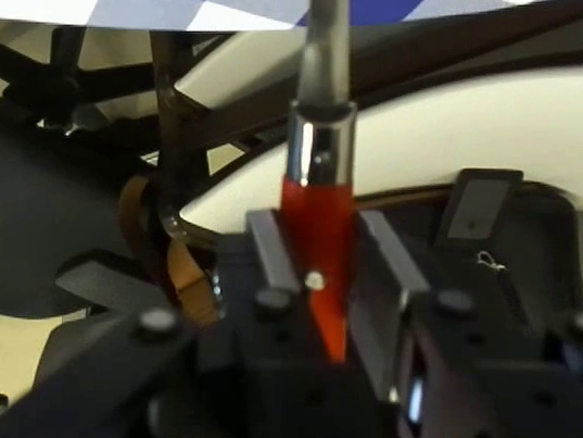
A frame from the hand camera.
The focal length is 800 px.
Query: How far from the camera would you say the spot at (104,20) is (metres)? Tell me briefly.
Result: The depth of the spot at (104,20) is 0.324 metres.
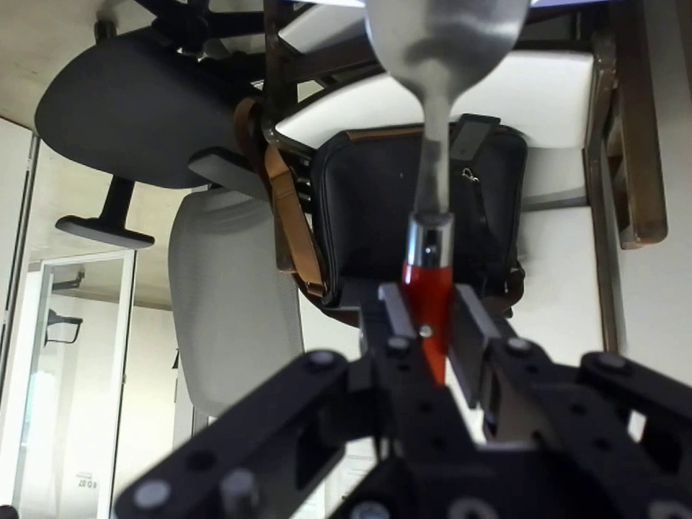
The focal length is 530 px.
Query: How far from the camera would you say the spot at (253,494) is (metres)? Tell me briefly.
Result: The depth of the spot at (253,494) is 0.087 metres.
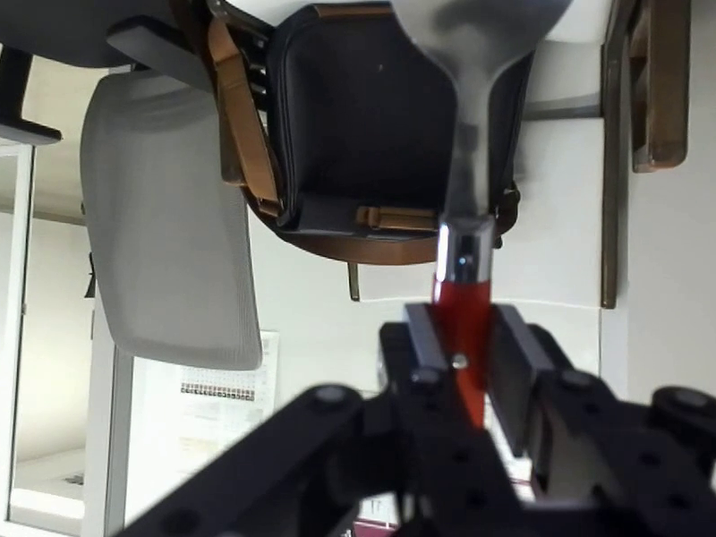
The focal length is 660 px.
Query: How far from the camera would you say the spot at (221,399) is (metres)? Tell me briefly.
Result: The depth of the spot at (221,399) is 1.747 metres.
